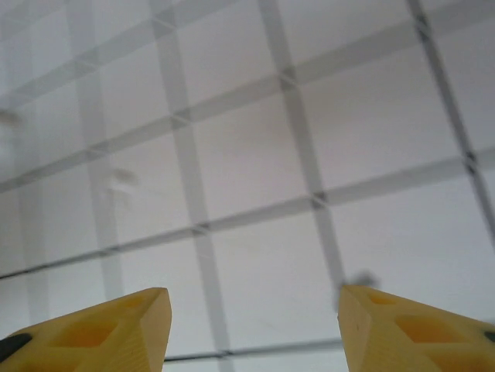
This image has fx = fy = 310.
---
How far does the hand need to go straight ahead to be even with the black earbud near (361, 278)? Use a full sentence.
Along where the gripper points, the separation between its tips and the black earbud near (361, 278) is 93 mm.
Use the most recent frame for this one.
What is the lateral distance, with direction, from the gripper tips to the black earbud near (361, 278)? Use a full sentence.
I need to move sideways to line up with the black earbud near (361, 278), and the move is 77 mm to the right.
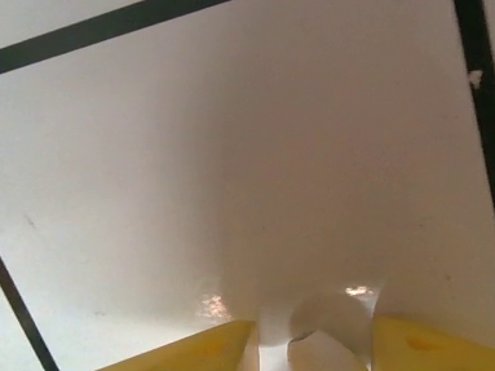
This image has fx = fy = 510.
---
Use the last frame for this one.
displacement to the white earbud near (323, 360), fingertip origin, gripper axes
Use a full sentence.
The arm brings its fingertips to the white earbud near (323, 360) by translating the gripper 2 mm to the right, 1 mm down and 3 mm back.
